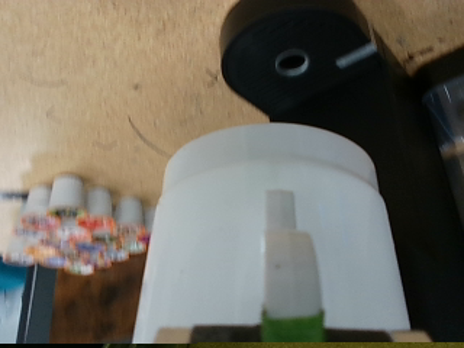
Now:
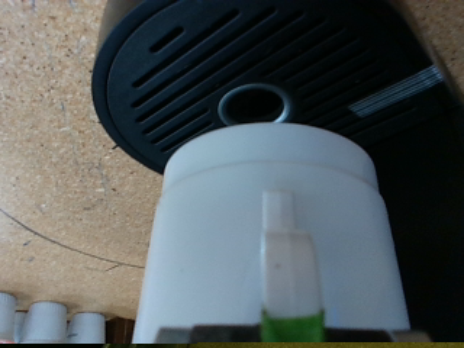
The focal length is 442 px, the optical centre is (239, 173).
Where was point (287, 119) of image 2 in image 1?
[307, 70]
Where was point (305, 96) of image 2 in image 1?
[316, 58]
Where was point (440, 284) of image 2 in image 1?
[370, 139]
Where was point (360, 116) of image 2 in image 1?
[341, 68]
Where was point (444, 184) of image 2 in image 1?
[376, 98]
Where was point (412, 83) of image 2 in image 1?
[363, 52]
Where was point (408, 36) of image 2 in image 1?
[360, 33]
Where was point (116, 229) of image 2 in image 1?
[194, 138]
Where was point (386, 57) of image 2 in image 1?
[351, 41]
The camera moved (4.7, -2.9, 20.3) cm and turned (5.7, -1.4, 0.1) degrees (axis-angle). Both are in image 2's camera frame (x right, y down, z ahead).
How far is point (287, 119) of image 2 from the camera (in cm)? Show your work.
In image 1: (307, 70)
Lens distortion: small
Without the rotation = (307, 70) rotated by (-5.7, 1.4, -0.1) degrees = (317, 115)
Disparity in x = 317 − 287 = 30 px
Pixels from centre = 317 − 239 = 78 px
Depth = (focal length × move right − pixels from centre × move ahead) ÷ disparity = (442 × 4.7 − 78 × 20.3) ÷ 30 = (2077.4 − 1583.4) ÷ 30 = 494 ÷ 30 = 16.5 cm
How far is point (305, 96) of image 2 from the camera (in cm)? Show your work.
In image 1: (316, 58)
Lens distortion: small
Without the rotation = (316, 58) rotated by (-5.7, 1.4, -0.1) degrees = (325, 103)
Disparity in x = 325 − 305 = 20 px
Pixels from centre = 325 − 239 = 86 px
Depth = (focal length × move right − pixels from centre × move ahead) ÷ disparity = (442 × 4.7 − 86 × 20.3) ÷ 20 = (2077.4 − 1745.8) ÷ 20 = 331.6 ÷ 20 = 16.6 cm
